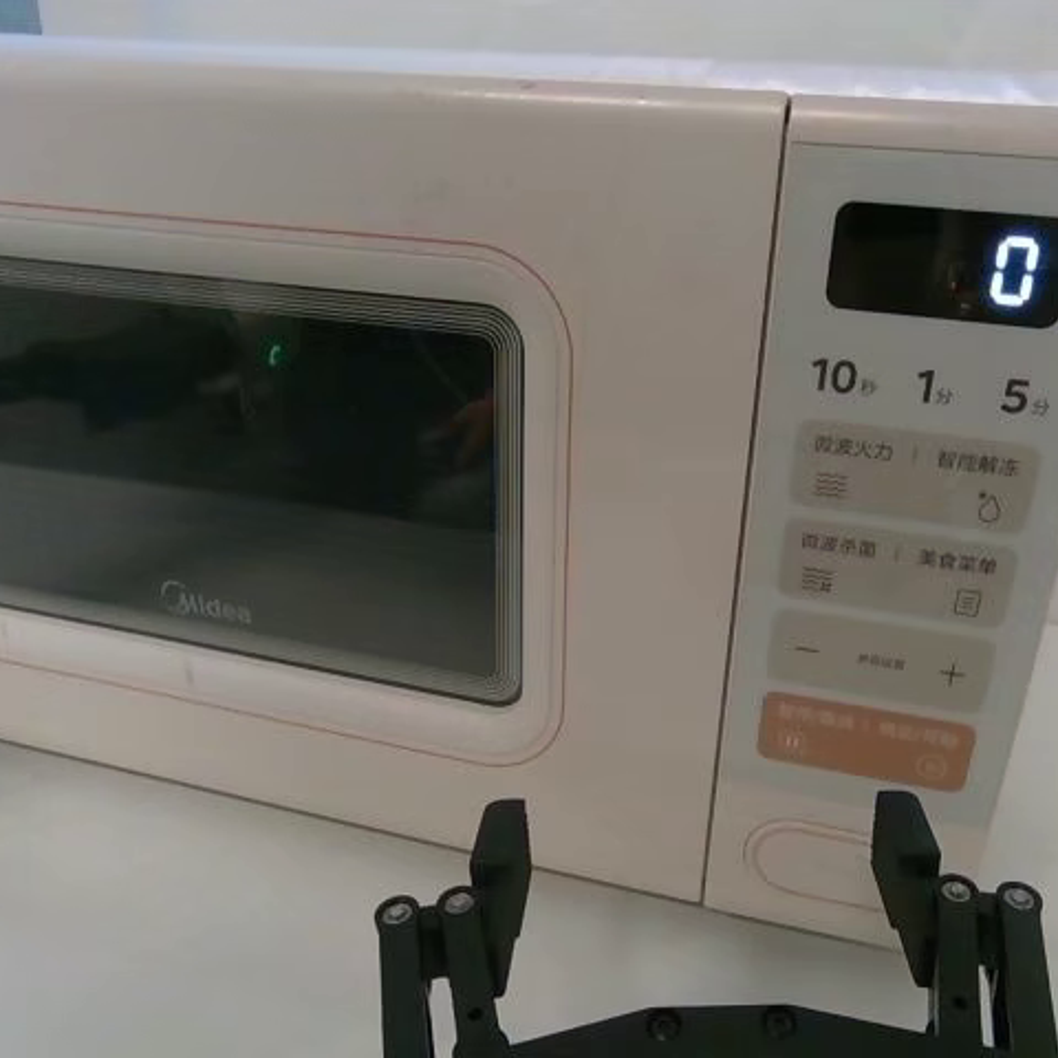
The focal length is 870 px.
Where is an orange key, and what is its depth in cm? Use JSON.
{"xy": [856, 746], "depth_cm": 24.7}
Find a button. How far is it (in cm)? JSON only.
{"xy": [825, 867], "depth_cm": 26.5}
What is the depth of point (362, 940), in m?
0.280
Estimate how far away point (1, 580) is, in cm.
31.0
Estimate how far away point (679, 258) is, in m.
0.210
